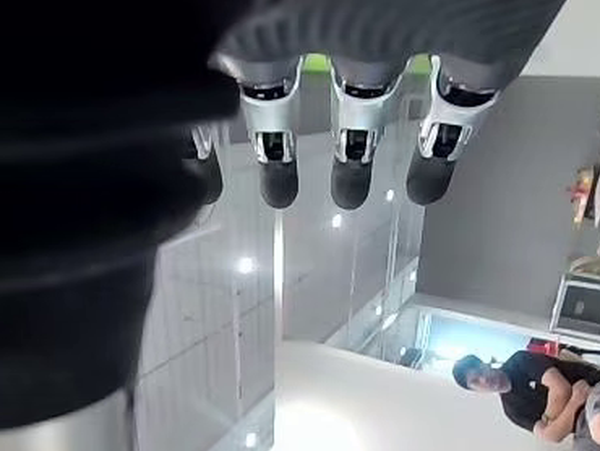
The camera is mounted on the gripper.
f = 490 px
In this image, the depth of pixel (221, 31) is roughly 7 centimetres.
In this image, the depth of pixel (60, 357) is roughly 6 centimetres.
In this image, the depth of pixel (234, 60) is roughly 11 centimetres.
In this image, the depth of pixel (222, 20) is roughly 6 centimetres.
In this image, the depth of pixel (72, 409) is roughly 6 centimetres.
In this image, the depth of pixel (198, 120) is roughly 7 centimetres.
